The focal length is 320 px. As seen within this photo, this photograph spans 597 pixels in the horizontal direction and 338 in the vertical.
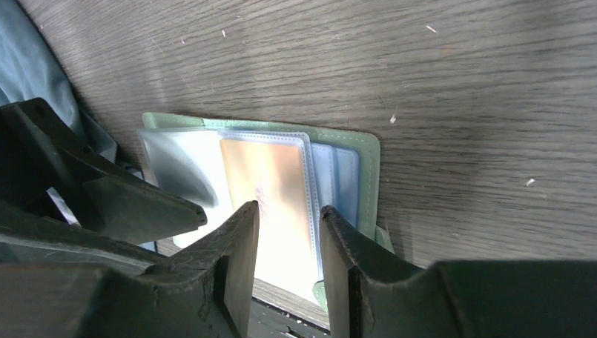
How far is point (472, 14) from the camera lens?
0.098 meters

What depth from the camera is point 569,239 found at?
10.2 centimetres

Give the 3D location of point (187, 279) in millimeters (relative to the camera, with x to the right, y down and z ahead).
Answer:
(-21, 21, 61)

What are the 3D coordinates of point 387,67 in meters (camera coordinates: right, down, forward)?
(0.033, -0.037, 0.118)

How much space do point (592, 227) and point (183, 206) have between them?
184mm

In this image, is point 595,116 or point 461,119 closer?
point 595,116

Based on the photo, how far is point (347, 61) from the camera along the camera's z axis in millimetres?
126

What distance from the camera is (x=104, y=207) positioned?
188 millimetres

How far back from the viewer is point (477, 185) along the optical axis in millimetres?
113

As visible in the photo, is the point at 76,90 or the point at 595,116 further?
the point at 76,90

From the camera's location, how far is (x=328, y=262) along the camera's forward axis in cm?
11.2

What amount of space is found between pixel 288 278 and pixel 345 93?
11.2cm

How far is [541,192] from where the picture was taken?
0.102 m

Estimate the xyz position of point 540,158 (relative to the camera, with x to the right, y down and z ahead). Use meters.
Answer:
(0.075, -0.003, 0.099)

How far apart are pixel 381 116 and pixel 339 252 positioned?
0.061m

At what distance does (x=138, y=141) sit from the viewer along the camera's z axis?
25.0cm

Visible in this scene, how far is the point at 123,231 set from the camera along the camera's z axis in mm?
195

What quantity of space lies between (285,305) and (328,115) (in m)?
0.134

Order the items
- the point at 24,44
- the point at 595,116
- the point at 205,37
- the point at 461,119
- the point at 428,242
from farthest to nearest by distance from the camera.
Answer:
the point at 24,44
the point at 205,37
the point at 428,242
the point at 461,119
the point at 595,116

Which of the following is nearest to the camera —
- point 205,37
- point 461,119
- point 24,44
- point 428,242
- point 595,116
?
point 595,116

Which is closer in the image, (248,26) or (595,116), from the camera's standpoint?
(595,116)

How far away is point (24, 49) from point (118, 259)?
25.9 centimetres

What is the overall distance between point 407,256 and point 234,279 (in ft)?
0.276
